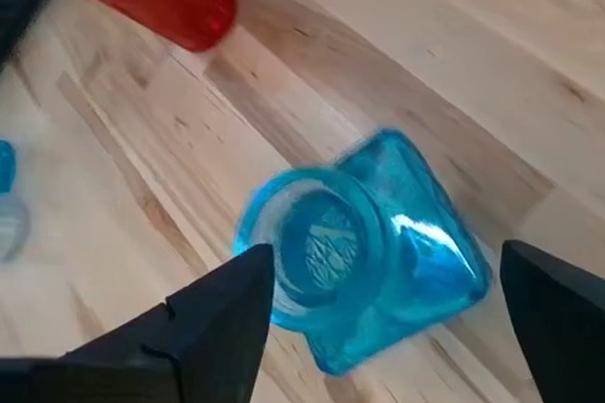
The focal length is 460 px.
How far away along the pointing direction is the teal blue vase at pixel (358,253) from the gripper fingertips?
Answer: 20 mm
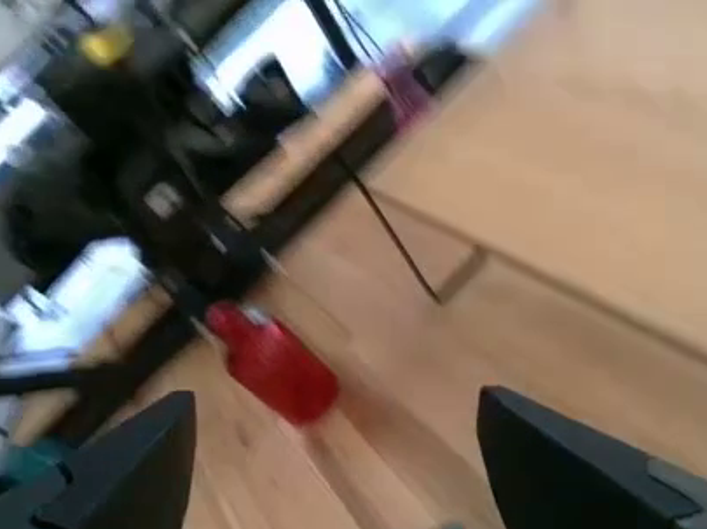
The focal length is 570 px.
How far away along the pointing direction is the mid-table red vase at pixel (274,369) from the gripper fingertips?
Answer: 298 mm
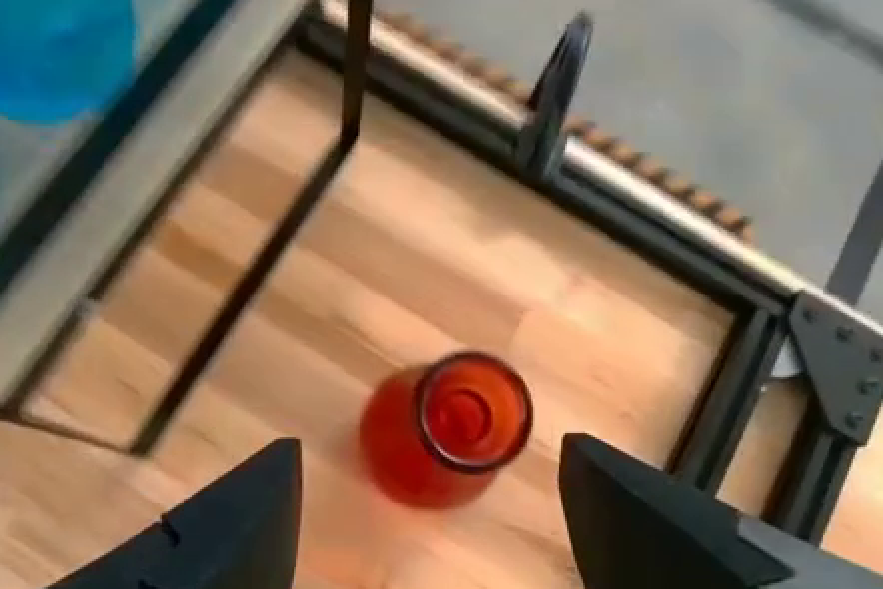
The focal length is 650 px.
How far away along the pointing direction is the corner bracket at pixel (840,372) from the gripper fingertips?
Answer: 211 mm
